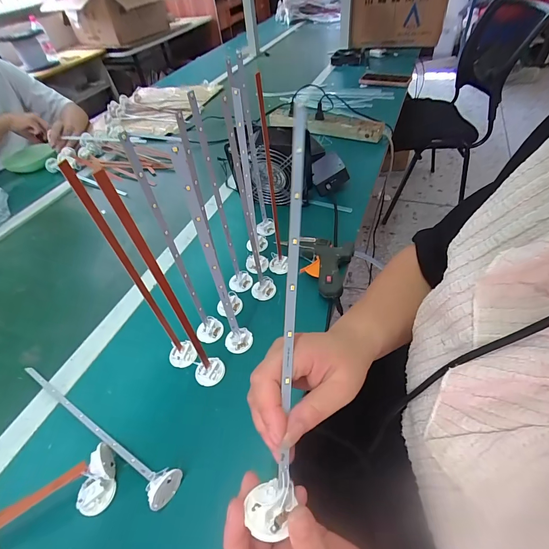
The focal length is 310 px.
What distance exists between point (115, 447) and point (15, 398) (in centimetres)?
19.1

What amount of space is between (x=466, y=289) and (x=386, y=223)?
58.22 inches

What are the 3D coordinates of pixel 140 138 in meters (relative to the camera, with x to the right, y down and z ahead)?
(-0.396, -0.401, 0.925)

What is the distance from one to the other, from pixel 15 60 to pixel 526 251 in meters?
2.074

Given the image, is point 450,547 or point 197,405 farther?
point 197,405

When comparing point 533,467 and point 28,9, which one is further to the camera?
point 28,9

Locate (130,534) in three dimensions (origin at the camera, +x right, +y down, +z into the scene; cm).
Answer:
(-14.6, 26.4, 31.8)

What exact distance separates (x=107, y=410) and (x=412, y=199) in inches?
69.74

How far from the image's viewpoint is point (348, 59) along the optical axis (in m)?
1.176

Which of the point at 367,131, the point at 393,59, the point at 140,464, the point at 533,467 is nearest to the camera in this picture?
the point at 533,467

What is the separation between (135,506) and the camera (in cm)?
33.4

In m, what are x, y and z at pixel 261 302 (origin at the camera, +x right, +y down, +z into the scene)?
(-0.021, 0.044, 0.495)

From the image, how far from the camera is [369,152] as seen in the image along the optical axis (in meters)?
0.828

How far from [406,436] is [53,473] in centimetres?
38.0

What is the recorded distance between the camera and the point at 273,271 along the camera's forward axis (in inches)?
21.05

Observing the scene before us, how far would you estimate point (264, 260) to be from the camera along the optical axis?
1.768ft

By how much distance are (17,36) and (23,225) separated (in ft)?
4.434

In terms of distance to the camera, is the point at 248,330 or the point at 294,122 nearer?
the point at 248,330

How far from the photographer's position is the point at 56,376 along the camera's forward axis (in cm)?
43.8

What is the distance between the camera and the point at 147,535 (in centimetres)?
32.0

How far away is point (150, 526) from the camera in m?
0.325

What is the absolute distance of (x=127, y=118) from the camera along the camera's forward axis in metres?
1.010

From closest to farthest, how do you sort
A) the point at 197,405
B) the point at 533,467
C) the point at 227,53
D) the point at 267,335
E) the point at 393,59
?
the point at 533,467
the point at 197,405
the point at 267,335
the point at 393,59
the point at 227,53
